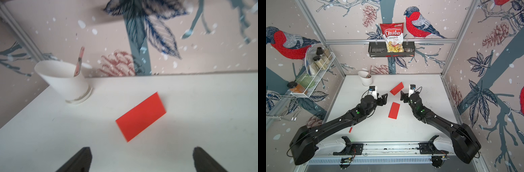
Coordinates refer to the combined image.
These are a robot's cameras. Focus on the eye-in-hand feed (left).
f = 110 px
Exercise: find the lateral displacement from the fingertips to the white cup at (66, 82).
Best guess: 276 mm to the left.
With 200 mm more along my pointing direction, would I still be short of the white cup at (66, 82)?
yes
